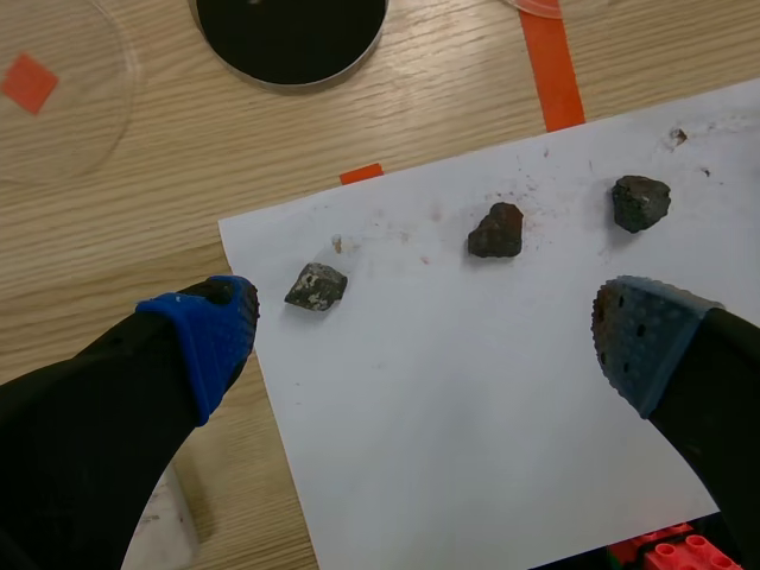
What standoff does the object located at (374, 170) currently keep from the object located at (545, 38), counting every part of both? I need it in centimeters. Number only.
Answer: 8.1
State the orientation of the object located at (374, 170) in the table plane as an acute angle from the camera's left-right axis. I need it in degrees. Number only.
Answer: 19
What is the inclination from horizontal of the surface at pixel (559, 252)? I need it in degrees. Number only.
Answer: 0
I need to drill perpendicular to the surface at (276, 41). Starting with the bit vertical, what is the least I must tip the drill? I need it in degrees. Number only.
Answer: 2
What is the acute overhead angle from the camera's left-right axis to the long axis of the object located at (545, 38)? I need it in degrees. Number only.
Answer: 75
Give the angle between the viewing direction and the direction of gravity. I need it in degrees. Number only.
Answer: 4
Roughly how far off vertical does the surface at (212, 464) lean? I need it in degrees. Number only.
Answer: 90
